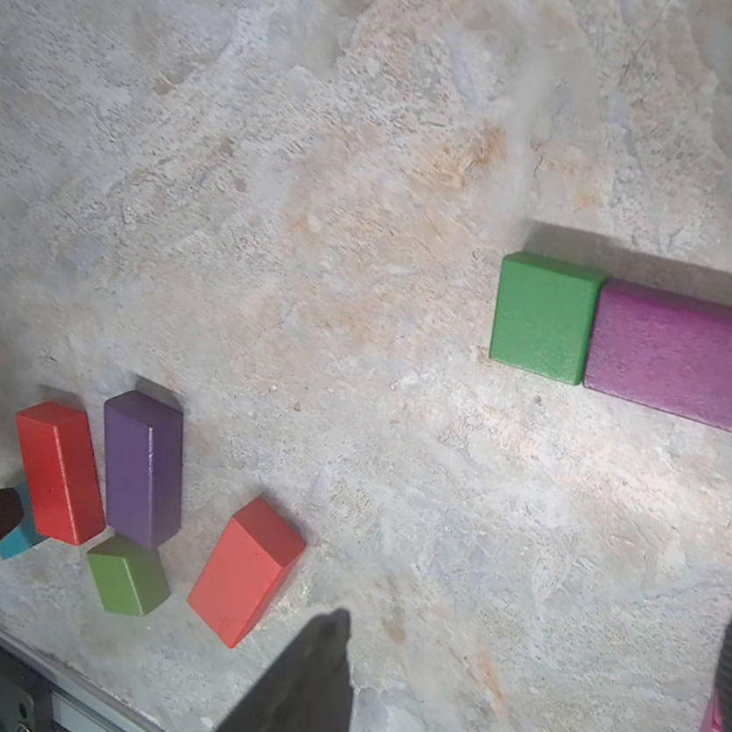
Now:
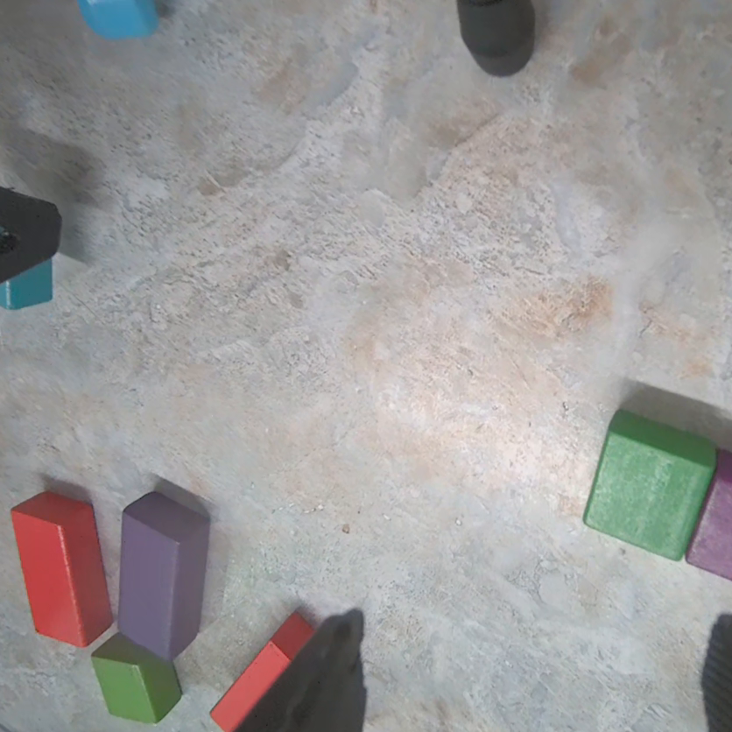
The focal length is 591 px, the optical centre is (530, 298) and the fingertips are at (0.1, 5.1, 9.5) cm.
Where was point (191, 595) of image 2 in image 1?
[169, 488]
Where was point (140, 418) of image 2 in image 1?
[120, 320]
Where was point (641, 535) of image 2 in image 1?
[540, 363]
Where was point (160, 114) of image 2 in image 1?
[120, 24]
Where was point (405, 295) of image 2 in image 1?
[330, 165]
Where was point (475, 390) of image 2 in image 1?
[396, 251]
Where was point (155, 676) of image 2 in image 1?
[140, 567]
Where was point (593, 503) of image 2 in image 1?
[497, 340]
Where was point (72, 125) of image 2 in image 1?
[51, 47]
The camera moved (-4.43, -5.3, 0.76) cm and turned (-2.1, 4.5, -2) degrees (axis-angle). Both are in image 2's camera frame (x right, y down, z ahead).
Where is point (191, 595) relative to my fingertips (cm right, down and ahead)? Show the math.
Same point in image 1: (169, 488)
Lens distortion: small
Corrected for the turn = (169, 488) rotated by (2.1, -4.5, 2) degrees = (100, 460)
Disparity in y = 460 - 595 = -135 px
Pixels from centre = 460 - 298 = 162 px
Depth = (focal length * move down - pixels from centre * move ahead) / disparity = (591 * (-5.3) - 162 * 0.76) / (-135) = (-3132.3 - 123.12) / (-135) = -3255.42 / (-135) = 24.1 cm
Right of the camera: about -13.8 cm
Down from the camera: about 11.3 cm
From the fingertips = (right, down, depth) - fingertips = (-13.8, 11.3, 24.1) - (0.1, 5.1, 9.5) = (-13.9, 6.2, 14.6) cm
If I closed now, would that point be between the fingertips? no
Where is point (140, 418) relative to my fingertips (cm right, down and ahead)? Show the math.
Same point in image 1: (120, 320)
Lens distortion: small
Corrected for the turn = (120, 320) rotated by (2.1, -4.5, 2) degrees = (47, 283)
Disparity in y = 283 - 418 = -135 px
Pixels from centre = 283 - 298 = -15 px
Depth = (focal length * move down - pixels from centre * move ahead) / disparity = (591 * (-5.3) - (-15) * 0.76) / (-135) = (-3132.3 - (-11.4)) / (-135) = -3120.9 / (-135) = 23.1 cm
Right of the camera: about -15.3 cm
Down from the camera: about 4.4 cm
From the fingertips = (right, down, depth) - fingertips = (-15.3, 4.4, 23.1) - (0.1, 5.1, 9.5) = (-15.4, -0.7, 13.6) cm
If I closed now, would that point be between the fingertips? no
